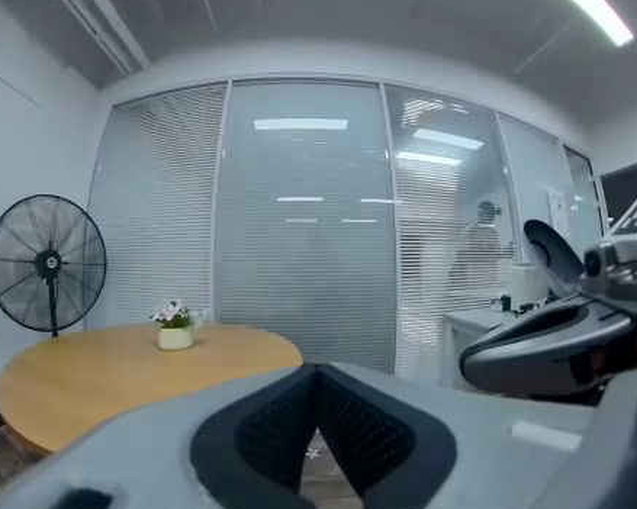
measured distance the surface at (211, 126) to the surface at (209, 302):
1.16 m
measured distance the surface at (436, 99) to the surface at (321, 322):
1.90 m
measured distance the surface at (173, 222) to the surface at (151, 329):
0.67 m
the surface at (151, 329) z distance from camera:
0.87 m
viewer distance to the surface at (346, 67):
1.39 m
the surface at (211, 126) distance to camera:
1.27 m
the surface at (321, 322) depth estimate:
1.24 m
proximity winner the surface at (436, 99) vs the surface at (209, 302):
the surface at (209, 302)
